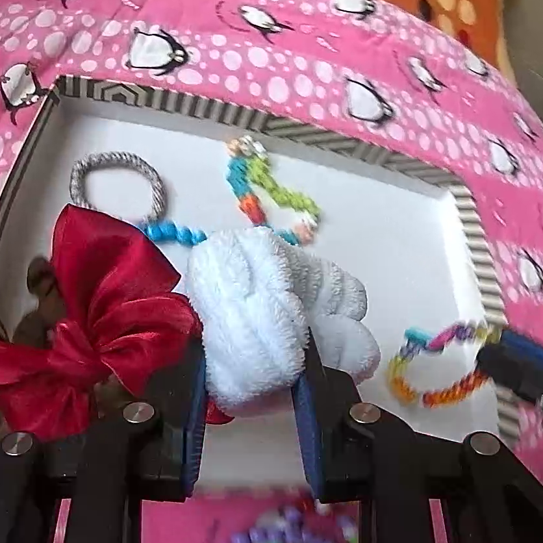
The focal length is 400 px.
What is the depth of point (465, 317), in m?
0.28
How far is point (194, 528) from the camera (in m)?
0.17
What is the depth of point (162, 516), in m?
0.17
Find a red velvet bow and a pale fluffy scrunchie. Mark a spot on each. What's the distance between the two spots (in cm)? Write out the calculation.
Red velvet bow: at (125, 325), depth ≈ 11.7 cm
Pale fluffy scrunchie: at (258, 292), depth ≈ 10.6 cm
Gap in the image plane ≈ 4.2 cm
Depth gap = 11.7 - 10.6 = 1.1 cm
Total distance = sqrt(gap in the image plane^2 + depth gap^2) = sqrt(4.2^2 + 1.1^2) = 4.3 cm
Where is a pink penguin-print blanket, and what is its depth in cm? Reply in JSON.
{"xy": [305, 49], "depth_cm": 34.2}
